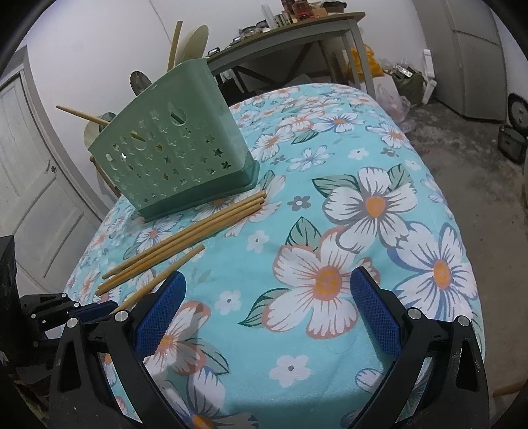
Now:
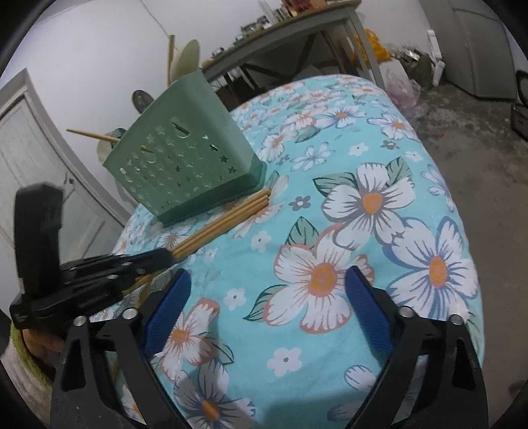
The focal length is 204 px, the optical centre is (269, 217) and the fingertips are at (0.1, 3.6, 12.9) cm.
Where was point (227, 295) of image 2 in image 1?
[219, 299]
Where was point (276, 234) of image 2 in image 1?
[274, 234]
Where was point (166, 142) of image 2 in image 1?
[159, 129]
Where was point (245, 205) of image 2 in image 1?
[240, 202]
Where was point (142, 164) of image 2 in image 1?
[130, 151]
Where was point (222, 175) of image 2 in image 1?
[214, 170]
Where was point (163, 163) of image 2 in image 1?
[152, 152]
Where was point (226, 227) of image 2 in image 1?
[219, 225]
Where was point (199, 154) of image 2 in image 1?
[191, 145]
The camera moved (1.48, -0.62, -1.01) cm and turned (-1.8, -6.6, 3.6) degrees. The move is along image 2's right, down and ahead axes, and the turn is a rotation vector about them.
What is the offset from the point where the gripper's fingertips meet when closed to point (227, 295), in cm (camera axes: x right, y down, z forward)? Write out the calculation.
Same point in image 1: (219, 299)
Lens distortion: small
Without the rotation = (219, 299) rotated by (1.8, 6.6, -3.6) degrees = (249, 292)
Parallax in x = 249 - 227 = 22 px
Pixels from centre = 249 - 269 = -20 px
Depth = (focal length * move right - pixels from centre * move ahead) / parallax = (204 * 1.48 - (-20) * (-1.01)) / 22 = (301.92 - 20.2) / 22 = 281.72 / 22 = 12.8 cm
Right of the camera ~ -2.9 cm
Down from the camera ~ 5.3 cm
Offset = (right, down, depth) - fingertips = (-2.9, 5.3, 12.8) - (0.1, 3.6, 12.9) = (-3.0, 1.7, -0.1) cm
Between the fingers? maybe
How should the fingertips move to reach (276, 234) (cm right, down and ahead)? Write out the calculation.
Same point in image 1: (274, 234)
Lens distortion: small
Without the rotation = (274, 234) rotated by (1.8, 6.6, -3.6) degrees = (299, 227)
Parallax in x = 299 - 276 = 23 px
Pixels from centre = 299 - 269 = 30 px
Depth = (focal length * move right - pixels from centre * move ahead) / parallax = (204 * 1.48 - 30 * (-1.01)) / 23 = (301.92 - (-30.3)) / 23 = 332.22 / 23 = 14.4 cm
Right of the camera = (x - centre x) * depth / focal length = (276 - 269) * 14.4 / 204 = 0.5 cm
Down from the camera = (y - centre y) * depth / focal length = (234 - 217) * 14.4 / 204 = 1.2 cm
Offset = (right, down, depth) - fingertips = (0.5, 1.2, 14.4) - (0.1, 3.6, 12.9) = (0.4, -2.4, 1.5) cm
Between the fingers? no
